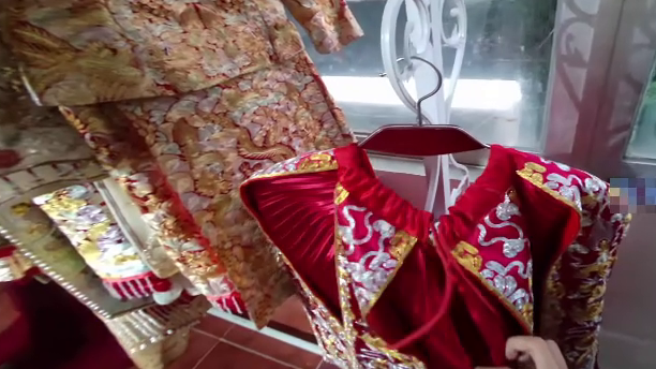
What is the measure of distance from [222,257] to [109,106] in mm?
319

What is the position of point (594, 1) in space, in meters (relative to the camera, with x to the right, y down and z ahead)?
(0.389, -0.350, 0.366)

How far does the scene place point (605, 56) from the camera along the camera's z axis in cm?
42.5

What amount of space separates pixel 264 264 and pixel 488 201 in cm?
48.0

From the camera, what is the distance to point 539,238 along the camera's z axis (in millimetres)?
380

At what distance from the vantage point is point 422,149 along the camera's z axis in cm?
33.1

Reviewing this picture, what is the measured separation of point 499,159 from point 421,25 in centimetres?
19.0

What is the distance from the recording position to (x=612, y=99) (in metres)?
0.481

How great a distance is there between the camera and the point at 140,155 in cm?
48.3

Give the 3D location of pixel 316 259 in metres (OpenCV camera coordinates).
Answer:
(-0.007, 0.119, 0.500)

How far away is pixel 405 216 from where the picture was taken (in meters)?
0.371

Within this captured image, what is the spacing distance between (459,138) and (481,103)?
110.4cm

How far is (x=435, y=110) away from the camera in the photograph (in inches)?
14.17

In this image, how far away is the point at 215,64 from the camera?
444 millimetres

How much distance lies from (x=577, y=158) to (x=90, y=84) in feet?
2.578

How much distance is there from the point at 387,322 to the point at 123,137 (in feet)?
1.310

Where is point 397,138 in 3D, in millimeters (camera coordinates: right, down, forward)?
(66, -57, 327)

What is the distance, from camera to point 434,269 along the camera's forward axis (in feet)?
1.235
